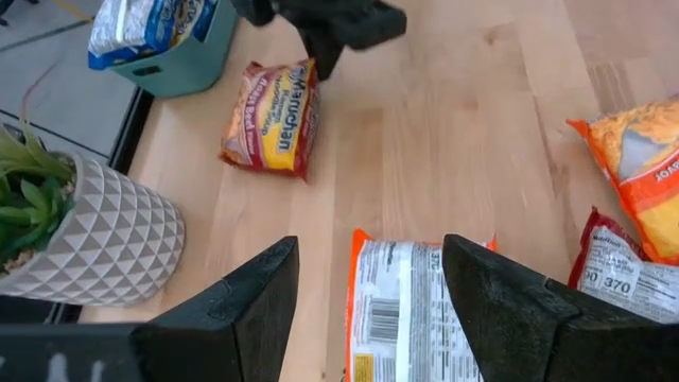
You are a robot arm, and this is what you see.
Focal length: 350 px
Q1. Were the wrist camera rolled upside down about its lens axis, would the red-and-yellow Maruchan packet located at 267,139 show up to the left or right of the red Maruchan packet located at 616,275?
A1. right

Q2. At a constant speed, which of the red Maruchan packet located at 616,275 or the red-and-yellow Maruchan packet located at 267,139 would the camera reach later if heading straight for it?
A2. the red-and-yellow Maruchan packet

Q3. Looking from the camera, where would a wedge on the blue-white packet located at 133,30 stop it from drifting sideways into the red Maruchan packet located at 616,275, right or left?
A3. right

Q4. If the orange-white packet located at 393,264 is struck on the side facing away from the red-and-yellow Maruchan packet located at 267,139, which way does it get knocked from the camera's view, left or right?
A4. left

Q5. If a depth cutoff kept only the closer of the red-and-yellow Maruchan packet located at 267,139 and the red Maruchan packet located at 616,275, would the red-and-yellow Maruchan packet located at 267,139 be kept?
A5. no

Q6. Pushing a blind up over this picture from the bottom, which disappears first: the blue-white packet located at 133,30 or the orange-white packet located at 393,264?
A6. the orange-white packet

